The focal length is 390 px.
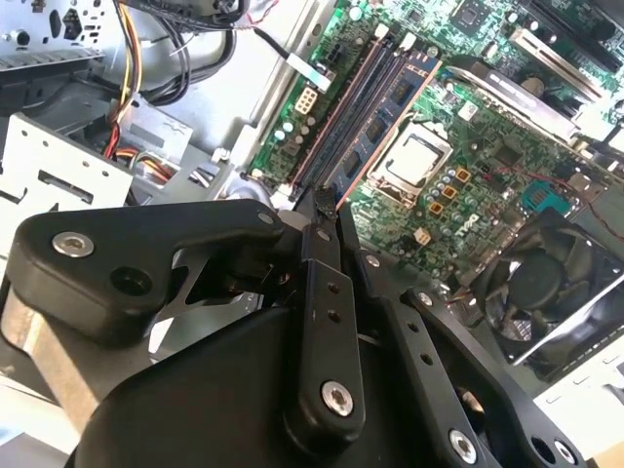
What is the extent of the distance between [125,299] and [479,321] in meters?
0.33

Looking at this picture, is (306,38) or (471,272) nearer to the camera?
(306,38)

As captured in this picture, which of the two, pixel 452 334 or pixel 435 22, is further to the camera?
pixel 435 22

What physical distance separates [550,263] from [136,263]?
0.937 ft

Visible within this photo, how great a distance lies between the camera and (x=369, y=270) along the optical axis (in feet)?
0.39

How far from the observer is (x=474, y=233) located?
0.37 metres

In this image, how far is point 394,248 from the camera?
0.38 metres

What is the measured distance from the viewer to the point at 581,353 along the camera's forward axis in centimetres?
24.0

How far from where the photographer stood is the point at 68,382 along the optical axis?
6.2cm

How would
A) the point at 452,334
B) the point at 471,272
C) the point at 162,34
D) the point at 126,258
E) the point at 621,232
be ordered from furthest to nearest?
the point at 471,272 > the point at 162,34 > the point at 621,232 > the point at 452,334 > the point at 126,258

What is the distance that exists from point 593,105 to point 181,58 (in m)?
0.33

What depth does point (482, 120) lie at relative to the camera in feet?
1.04

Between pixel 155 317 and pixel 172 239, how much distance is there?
21 mm

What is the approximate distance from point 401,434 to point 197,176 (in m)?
0.30

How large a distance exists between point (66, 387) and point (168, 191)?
21.7cm

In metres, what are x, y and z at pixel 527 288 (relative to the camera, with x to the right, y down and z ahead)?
(0.159, 0.040, 0.280)

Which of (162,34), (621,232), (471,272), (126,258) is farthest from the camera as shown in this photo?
(471,272)

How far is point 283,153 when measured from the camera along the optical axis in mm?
336

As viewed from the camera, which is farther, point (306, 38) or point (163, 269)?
point (306, 38)

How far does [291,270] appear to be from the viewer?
0.353ft

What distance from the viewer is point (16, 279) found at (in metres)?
0.07

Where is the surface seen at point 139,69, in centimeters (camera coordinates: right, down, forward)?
(-12.3, -11.8, 27.6)

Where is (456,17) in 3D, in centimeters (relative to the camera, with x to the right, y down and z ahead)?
(10.7, -15.9, 28.1)
